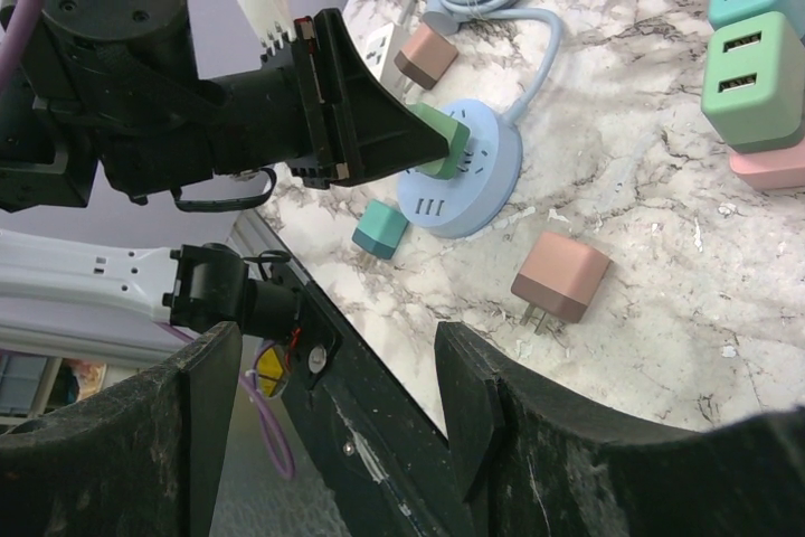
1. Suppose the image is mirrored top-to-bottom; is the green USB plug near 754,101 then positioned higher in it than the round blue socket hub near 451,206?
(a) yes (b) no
b
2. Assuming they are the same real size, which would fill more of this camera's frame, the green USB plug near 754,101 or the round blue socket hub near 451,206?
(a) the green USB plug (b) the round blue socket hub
a
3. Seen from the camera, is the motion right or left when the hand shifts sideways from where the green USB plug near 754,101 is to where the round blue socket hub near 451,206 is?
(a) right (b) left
b
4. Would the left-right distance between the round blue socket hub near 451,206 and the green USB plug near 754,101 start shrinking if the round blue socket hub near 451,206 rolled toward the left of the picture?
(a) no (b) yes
a
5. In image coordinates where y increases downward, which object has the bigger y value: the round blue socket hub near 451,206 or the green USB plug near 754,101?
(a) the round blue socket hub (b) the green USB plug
a
